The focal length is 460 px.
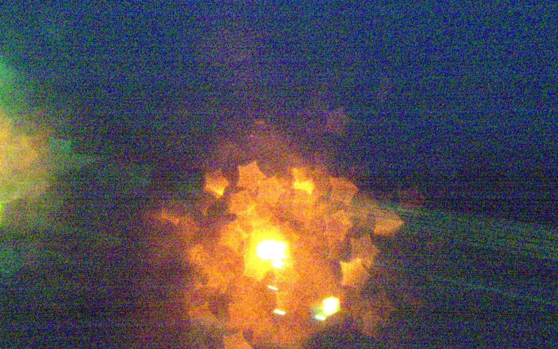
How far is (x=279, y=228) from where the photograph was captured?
3115 mm

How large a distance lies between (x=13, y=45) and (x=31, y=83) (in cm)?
122

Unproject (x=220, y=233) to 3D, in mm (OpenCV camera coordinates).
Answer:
(-416, 397, 3231)

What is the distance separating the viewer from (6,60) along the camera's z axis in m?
14.2

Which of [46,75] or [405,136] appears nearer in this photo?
[405,136]

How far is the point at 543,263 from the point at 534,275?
1.84 feet

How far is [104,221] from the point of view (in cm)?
381

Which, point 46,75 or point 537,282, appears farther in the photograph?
point 46,75

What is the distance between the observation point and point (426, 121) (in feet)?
8.44

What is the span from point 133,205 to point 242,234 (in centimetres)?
107

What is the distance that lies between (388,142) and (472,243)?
9602 mm

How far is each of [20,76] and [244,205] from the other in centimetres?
1427

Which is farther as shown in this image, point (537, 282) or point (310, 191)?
point (537, 282)

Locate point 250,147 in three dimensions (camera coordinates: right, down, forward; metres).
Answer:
(-0.21, -0.19, 3.30)

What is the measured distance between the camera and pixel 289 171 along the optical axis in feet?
10.6

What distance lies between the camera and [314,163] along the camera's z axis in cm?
324

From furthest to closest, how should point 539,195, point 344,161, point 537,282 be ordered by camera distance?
point 539,195, point 537,282, point 344,161

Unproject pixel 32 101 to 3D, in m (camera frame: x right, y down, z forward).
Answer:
(-8.22, -2.35, 14.88)

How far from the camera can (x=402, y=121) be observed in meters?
2.73

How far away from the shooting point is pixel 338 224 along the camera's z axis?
3.04 m

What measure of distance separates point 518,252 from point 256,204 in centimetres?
969

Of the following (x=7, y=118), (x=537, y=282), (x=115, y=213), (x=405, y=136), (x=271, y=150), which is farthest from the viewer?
(x=7, y=118)

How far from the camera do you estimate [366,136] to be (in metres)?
2.99
